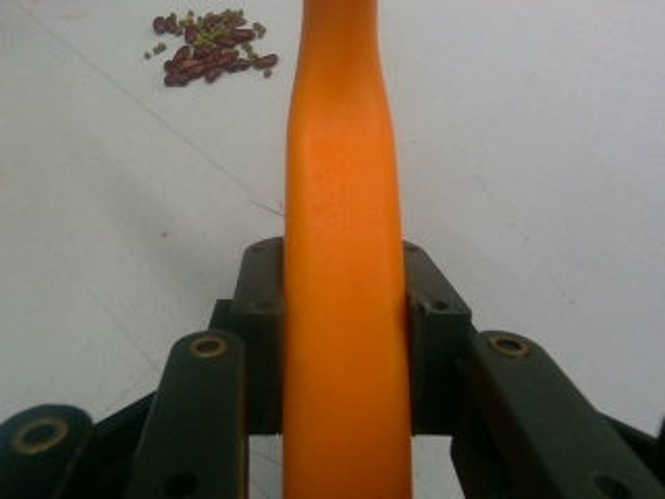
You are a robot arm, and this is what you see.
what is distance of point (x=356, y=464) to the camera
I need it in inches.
3in
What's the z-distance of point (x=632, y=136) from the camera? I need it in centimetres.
26cm
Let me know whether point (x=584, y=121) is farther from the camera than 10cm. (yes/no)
yes
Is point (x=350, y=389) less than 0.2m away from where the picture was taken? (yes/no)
yes
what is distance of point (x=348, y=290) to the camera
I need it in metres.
0.08m
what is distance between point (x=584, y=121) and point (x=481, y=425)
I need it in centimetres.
25cm
